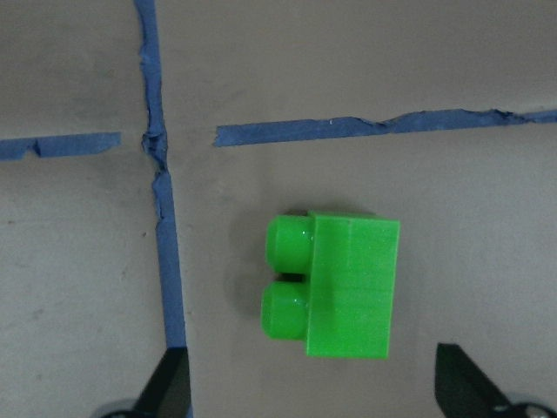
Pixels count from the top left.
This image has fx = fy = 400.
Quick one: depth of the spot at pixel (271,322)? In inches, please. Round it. The depth of the spot at pixel (271,322) is 7 inches.
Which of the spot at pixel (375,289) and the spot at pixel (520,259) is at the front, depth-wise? In the depth comparison of the spot at pixel (375,289) and the spot at pixel (520,259), the closer one is the spot at pixel (375,289).
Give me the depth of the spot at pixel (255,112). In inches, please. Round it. The estimated depth of the spot at pixel (255,112) from the camera is 8 inches.
